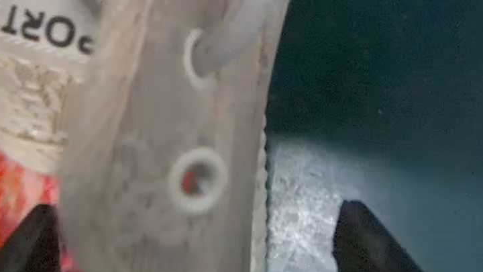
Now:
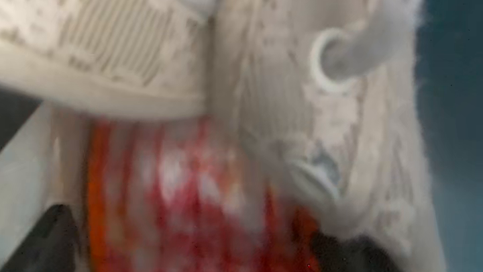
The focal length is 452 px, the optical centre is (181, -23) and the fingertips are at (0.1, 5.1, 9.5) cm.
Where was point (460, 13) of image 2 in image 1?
out of view
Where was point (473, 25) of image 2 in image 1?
[419, 8]
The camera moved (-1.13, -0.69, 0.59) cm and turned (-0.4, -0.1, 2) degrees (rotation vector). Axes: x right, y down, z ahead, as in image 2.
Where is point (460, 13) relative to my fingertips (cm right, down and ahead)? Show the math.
In image 1: out of view, so can't triangulate
Depth ≈ 12.3 cm
Right of the camera = (x - centre x) · depth / focal length = (460 - 181) · 12.3 / 452 = 7.6 cm
Down from the camera = (y - centre y) · depth / focal length = (13 - (-23)) · 12.3 / 452 = 1.0 cm
Offset = (right, down, depth) - fingertips = (7.6, 1.0, 12.3) - (0.1, 5.1, 9.5) = (7.5, -4.1, 2.8) cm
Between the fingers? no
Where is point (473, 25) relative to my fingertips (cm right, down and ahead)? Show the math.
In image 1: (419, 8)
Lens distortion: small
Without the rotation = (419, 8) rotated by (0.4, 0.1, -2) degrees = (421, -3)
Shift in x = 421 - 473 = -52 px
Pixels from centre = 421 - 181 = 240 px
Depth = (focal length · move right - pixels from centre · move ahead) / shift = (452 · (-1.13) - 240 · 0.59) / (-52) = (-510.76 - 141.6) / (-52) = -652.36 / (-52) = 12.5 cm
Right of the camera = (x - centre x) · depth / focal length = (473 - 181) · 12.5 / 452 = 8.1 cm
Down from the camera = (y - centre y) · depth / focal length = (25 - (-23)) · 12.5 / 452 = 1.3 cm
Offset = (right, down, depth) - fingertips = (8.1, 1.3, 12.5) - (0.1, 5.1, 9.5) = (8.0, -3.8, 3.0) cm
Between the fingers? no
